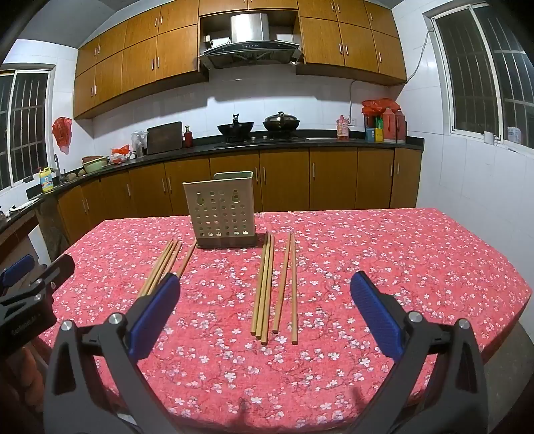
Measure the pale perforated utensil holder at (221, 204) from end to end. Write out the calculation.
Physical size ~ 15.7 cm
Edges: (217, 173), (222, 247)
Apparent size = sqrt((222 - 217)**2 + (247 - 173)**2) = 74 px
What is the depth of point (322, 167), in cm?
152.7
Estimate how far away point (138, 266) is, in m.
0.353
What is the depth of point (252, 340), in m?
0.215
